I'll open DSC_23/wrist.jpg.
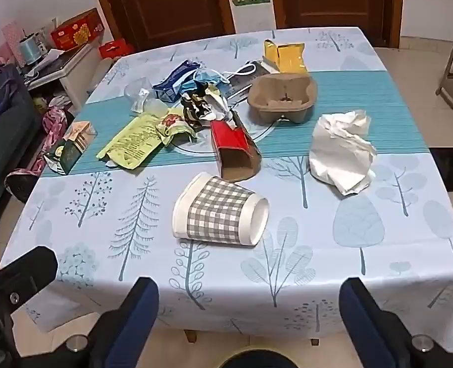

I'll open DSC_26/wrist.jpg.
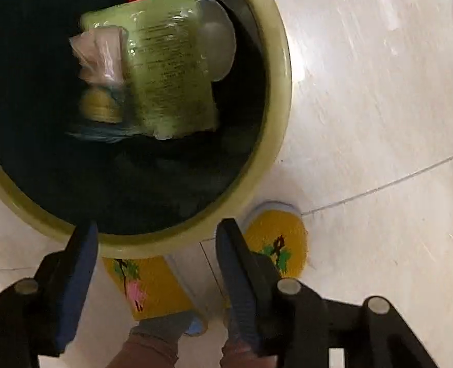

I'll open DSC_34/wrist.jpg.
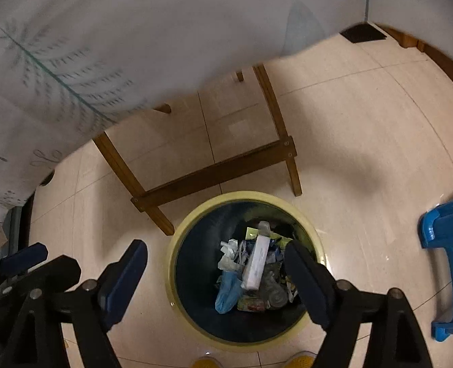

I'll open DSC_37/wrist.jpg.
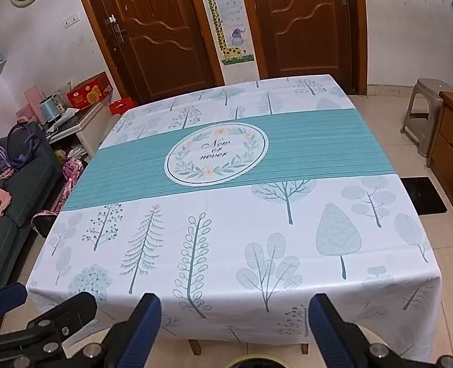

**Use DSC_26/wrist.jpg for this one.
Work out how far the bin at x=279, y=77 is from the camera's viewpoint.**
5.9 inches

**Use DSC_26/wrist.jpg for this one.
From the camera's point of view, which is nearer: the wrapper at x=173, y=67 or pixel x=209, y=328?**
the wrapper at x=173, y=67

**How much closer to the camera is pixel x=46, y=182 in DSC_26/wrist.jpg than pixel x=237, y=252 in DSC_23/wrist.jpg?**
3.3 inches

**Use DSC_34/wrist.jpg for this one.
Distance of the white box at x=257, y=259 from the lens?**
13.7 inches

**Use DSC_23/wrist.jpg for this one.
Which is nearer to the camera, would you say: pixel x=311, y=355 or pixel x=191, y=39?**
pixel x=311, y=355

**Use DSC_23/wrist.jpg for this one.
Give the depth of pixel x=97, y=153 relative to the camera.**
19.7 inches

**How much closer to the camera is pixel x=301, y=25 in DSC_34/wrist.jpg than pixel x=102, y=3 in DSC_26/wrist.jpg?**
7.5 inches

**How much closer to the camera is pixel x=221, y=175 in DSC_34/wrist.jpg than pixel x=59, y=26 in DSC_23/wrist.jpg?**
53.6 inches

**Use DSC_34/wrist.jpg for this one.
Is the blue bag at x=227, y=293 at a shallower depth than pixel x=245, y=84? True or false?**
true

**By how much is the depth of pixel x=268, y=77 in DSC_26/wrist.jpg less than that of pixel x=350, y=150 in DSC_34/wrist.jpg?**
14.0 inches

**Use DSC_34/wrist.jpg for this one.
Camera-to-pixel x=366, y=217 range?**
17.0 inches

